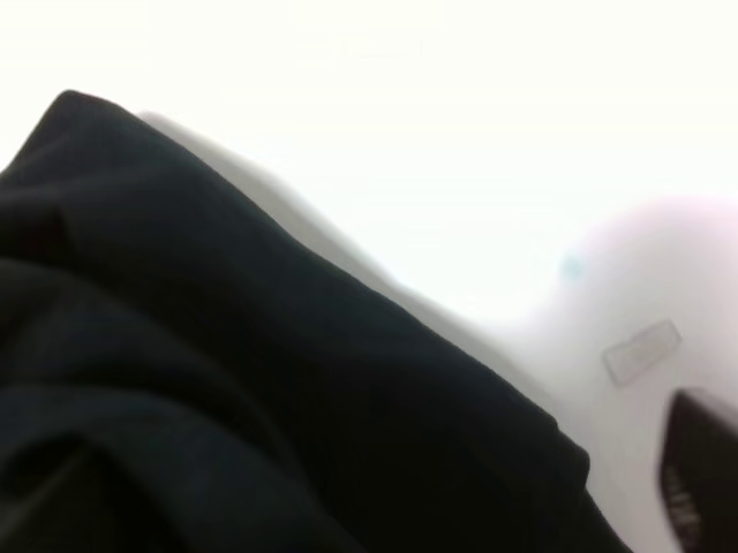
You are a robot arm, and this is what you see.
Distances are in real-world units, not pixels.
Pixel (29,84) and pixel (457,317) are 16 centimetres apart.
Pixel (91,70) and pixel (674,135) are 21 centimetres apart.
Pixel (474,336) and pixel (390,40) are 11 centimetres apart.
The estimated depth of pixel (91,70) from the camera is 24 centimetres.
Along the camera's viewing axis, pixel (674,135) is 27 centimetres out.
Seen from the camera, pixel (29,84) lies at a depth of 23 centimetres.
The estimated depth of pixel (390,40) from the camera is 26 centimetres.
